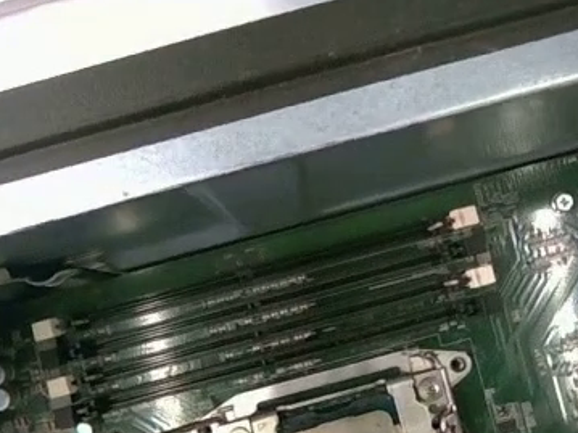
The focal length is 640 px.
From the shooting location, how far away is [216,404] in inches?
8.89

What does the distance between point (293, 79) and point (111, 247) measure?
140mm

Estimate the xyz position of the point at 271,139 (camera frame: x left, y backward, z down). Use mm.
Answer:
(2, -85, -10)

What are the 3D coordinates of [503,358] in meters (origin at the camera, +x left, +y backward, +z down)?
(-0.077, -0.224, 0.051)

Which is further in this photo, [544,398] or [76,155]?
[544,398]

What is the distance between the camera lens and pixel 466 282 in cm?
21.5

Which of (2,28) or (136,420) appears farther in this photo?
(2,28)

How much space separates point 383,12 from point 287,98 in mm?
17

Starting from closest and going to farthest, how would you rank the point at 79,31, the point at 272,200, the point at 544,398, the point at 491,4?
the point at 491,4 < the point at 272,200 < the point at 544,398 < the point at 79,31

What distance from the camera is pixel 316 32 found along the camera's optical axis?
8.5 cm

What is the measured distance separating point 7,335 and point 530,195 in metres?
0.198

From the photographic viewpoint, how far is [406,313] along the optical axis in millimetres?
226

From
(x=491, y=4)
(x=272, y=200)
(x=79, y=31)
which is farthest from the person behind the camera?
(x=79, y=31)

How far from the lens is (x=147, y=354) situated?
22.8 centimetres

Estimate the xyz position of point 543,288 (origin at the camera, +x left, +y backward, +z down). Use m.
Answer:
(-0.092, -0.227, 0.026)

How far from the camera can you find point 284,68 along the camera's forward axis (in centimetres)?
8.5

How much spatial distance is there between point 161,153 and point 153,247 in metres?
0.144

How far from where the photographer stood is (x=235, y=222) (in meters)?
0.203

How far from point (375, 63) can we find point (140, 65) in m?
0.031

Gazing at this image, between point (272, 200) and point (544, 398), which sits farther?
point (544, 398)

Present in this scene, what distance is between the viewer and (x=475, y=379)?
0.734 feet

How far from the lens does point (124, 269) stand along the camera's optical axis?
0.745 feet
